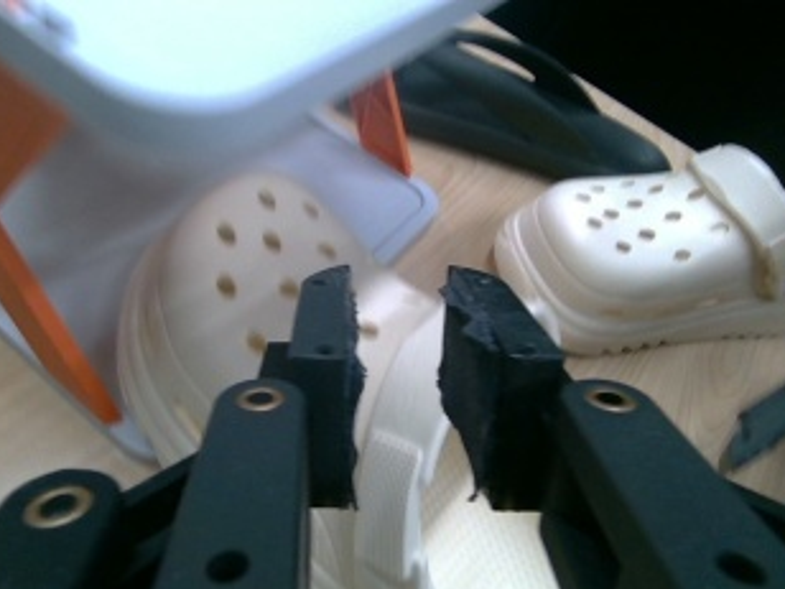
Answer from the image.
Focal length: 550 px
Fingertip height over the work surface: 0.143 m
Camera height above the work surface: 0.231 m
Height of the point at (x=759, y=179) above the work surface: 0.099 m
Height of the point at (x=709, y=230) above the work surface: 0.075 m
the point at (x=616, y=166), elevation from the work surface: 0.026 m
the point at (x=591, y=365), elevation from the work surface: 0.000 m
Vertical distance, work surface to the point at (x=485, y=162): 0.000 m
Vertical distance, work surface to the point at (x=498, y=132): 0.025 m
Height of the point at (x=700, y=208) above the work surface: 0.077 m
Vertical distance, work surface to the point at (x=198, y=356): 0.056 m
